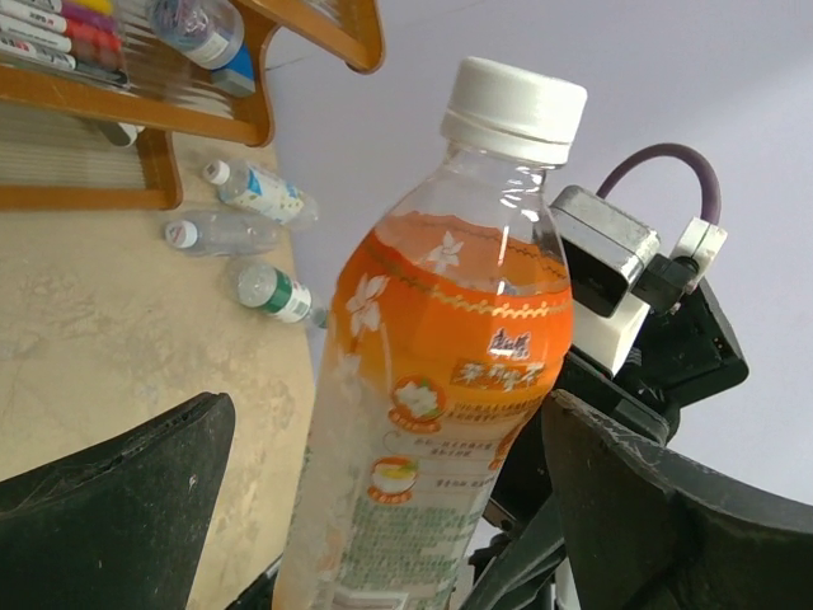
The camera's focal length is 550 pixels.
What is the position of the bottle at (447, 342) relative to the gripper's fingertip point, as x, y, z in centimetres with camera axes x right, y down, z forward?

(1.5, -1.7, -3.5)

